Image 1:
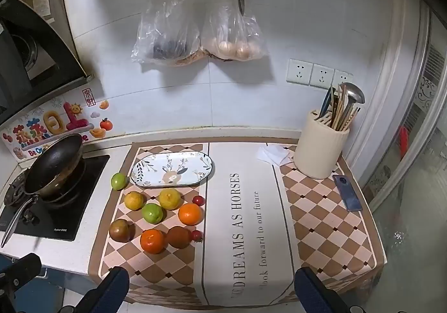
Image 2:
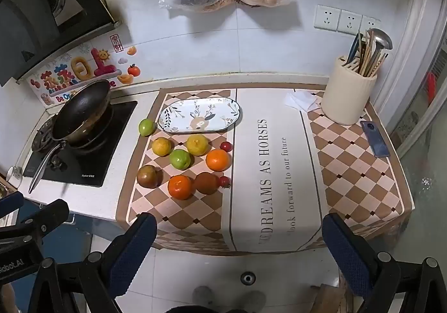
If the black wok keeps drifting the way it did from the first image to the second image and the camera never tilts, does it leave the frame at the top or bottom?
top

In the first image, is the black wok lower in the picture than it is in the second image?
yes

